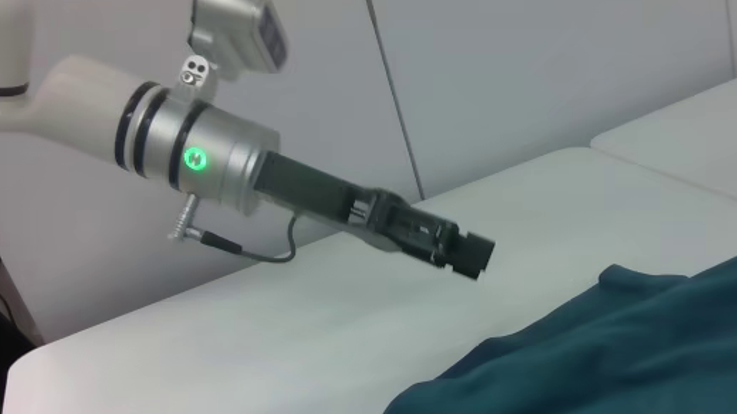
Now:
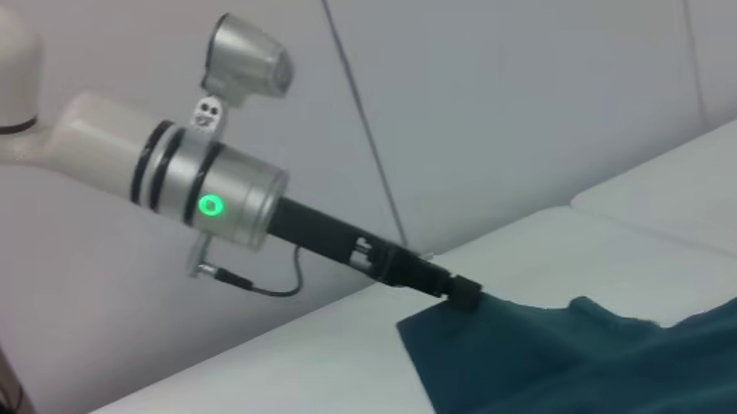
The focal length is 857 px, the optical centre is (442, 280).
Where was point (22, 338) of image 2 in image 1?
[22, 247]
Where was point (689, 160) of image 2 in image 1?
[714, 107]
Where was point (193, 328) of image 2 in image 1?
[197, 248]
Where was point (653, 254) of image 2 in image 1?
[673, 200]
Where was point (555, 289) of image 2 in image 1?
[570, 231]
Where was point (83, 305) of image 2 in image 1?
[86, 218]
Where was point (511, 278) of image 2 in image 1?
[525, 217]
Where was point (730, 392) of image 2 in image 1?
out of view
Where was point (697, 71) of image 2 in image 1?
[730, 14]
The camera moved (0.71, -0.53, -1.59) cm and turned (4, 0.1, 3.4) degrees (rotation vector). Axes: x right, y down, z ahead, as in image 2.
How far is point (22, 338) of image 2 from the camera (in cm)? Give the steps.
Match in image 1: (22, 247)
Lens distortion: small
With the camera's turn undone = (22, 247) rotated by (-4, -0.1, -3.4) degrees = (20, 332)
Parallax in y = 332 - 338 = -6 px, too small to triangulate
Depth by eye ~ 78.7 cm
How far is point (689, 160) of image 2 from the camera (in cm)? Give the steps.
Match in image 1: (714, 107)
Lens distortion: small
With the camera's turn undone = (714, 107) rotated by (-4, -0.1, -3.4) degrees = (700, 153)
Parallax in x = 700 - 689 = 11 px
Pixels from centre = 700 - 442 = 258 px
Depth = (focal length * move right - pixels from centre * move ahead) / parallax = (857 * 0.71 - 258 * (-1.59)) / 11 = (608.47 - (-410.22)) / 11 = 1018.69 / 11 = 92.6 cm
